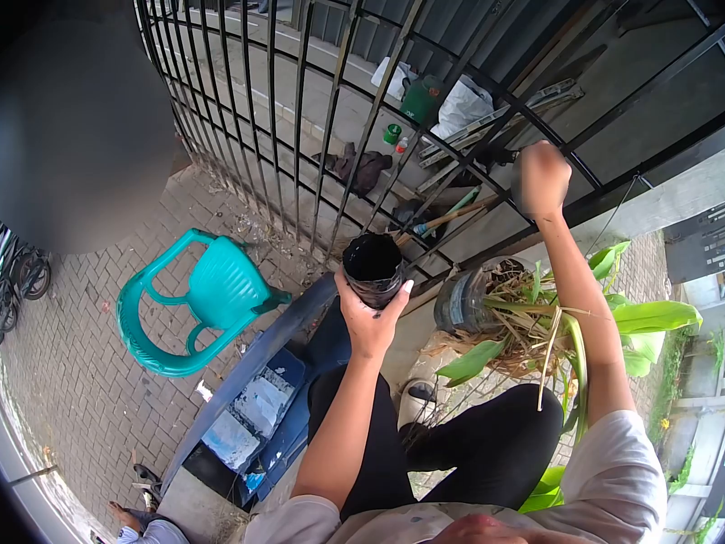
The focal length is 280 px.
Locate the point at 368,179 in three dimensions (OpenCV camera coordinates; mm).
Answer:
(31, -570, 1656)

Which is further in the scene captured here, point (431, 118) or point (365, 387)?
point (431, 118)

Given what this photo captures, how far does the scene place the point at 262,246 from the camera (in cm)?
176.0

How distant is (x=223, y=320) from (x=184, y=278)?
64.1 cm

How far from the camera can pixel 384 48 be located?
1.606 meters

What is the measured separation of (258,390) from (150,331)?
0.869 metres

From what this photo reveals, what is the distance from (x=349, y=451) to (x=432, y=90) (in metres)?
1.930

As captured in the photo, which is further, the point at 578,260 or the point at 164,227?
the point at 164,227

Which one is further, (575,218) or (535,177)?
(575,218)

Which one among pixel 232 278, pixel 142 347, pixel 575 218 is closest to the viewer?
pixel 575 218

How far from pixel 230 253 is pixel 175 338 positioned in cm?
80.6

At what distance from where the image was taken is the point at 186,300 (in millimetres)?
1241

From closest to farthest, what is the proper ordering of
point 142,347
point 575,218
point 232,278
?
point 575,218
point 142,347
point 232,278

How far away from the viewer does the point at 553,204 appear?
0.335m

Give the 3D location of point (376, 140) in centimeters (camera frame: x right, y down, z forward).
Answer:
(8.0, -87.5, 172.0)

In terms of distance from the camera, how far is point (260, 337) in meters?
1.579

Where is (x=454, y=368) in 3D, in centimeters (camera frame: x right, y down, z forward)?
(15.0, 16.0, 42.3)

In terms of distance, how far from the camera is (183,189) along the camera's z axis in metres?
1.660

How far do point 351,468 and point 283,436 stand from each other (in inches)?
46.55

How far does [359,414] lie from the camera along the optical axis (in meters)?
0.390

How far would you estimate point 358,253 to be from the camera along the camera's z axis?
403mm

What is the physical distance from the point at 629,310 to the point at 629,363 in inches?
7.55

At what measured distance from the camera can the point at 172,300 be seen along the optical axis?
3.881ft
